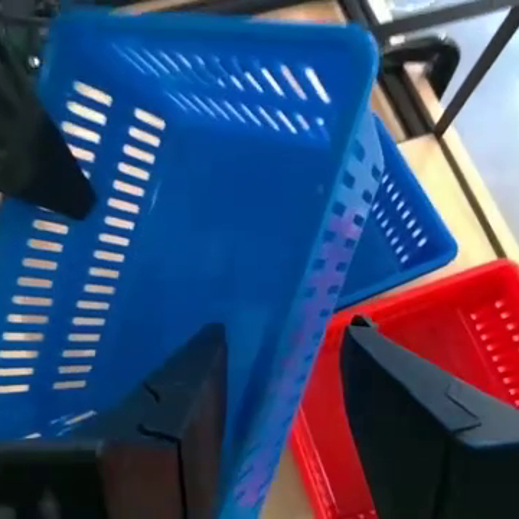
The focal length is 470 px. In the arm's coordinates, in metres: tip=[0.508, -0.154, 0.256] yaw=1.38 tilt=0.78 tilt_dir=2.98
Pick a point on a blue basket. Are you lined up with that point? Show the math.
Blue basket: pixel (206, 107)
Where the gripper would land if lowered straight down: (264, 426)
Error right in the image ≈ -0.026 m
Error up in the image ≈ 0.097 m
Image right, in the arm's axes = (cos(yaw), sin(yaw)) = (cos(1.38), sin(1.38)) = (0.190, 0.982)
Image up, in the arm's axes = (-sin(yaw), cos(yaw)) = (-0.982, 0.190)
Move = error right × image right + error up × image up = -0.026 × (0.190, 0.982) + 0.097 × (-0.982, 0.190) = (-0.100, -0.007) m
Goal = tip + move = (0.508, -0.154) + (-0.100, -0.007) = (0.408, -0.161) m
Length of the move = √((-0.100)² + (-0.007)²) = 0.100 m
Lined up (within 0.02 m)? 0.100 ≥ 0.02, so no
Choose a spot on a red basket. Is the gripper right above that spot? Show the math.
Red basket: pixel (475, 312)
Where the gripper would land if lowered straight down: (264, 426)
Error right in the image ≈ 0.136 m
Error up in the image ≈ 0.066 m
Image right, in the arm's axes = (cos(yaw), sin(yaw)) = (cos(1.38), sin(1.38)) = (0.190, 0.982)
Image up, in the arm's axes = (-sin(yaw), cos(yaw)) = (-0.982, 0.190)
Move = error right × image right + error up × image up = 0.136 × (0.190, 0.982) + 0.066 × (-0.982, 0.190) = (-0.039, 0.146) m
Goal = tip + move = (0.508, -0.154) + (-0.039, 0.146) = (0.469, -0.008) m
Length of the move = √((-0.039)² + 0.146²) = 0.151 m
Lined up (within 0.02 m)? 0.151 ≥ 0.02, so no
